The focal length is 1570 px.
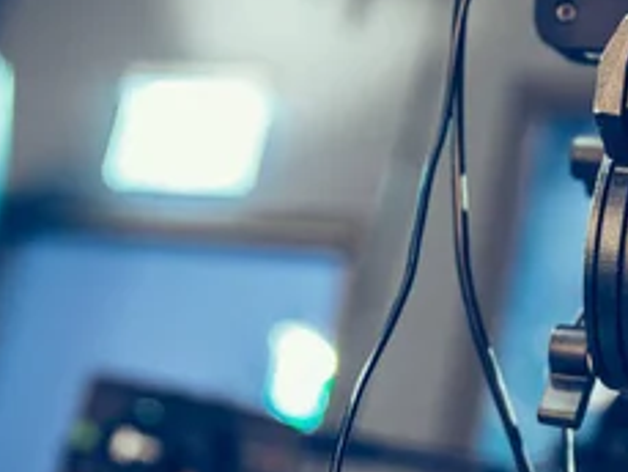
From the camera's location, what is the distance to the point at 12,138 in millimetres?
2920

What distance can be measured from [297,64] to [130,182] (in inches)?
14.4

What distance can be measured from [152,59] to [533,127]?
2.58ft

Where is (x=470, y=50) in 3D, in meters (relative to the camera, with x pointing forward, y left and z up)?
(2.51, -0.25, 0.30)

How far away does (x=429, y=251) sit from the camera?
2.43 metres

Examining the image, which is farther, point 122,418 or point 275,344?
point 275,344

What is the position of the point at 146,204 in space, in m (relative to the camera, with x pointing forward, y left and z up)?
(2.76, 0.29, 0.06)

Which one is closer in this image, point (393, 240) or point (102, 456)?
point (102, 456)

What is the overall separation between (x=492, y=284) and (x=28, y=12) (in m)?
1.19

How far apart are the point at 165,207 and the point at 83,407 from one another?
995 millimetres

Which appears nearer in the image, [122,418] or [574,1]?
[574,1]

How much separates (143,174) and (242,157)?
0.65 ft

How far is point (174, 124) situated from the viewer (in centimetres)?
279

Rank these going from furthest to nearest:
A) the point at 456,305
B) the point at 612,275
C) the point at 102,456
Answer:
the point at 456,305
the point at 102,456
the point at 612,275

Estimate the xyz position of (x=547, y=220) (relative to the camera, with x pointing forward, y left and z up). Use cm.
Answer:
(241, -36, 2)

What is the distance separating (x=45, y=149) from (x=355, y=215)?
0.66 m

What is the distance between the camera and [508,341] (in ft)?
7.68

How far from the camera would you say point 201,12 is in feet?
9.36

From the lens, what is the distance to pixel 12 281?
287 centimetres

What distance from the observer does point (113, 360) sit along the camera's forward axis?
8.91 ft

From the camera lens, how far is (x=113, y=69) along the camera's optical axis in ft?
9.48

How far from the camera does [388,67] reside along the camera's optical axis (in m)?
2.63

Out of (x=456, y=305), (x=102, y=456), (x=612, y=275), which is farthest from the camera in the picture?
(x=456, y=305)
